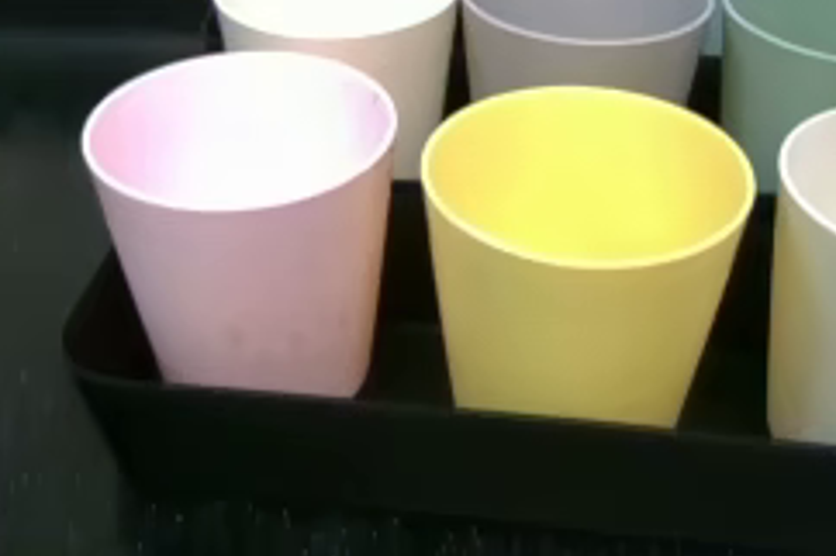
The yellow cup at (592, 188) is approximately 7 cm in width.
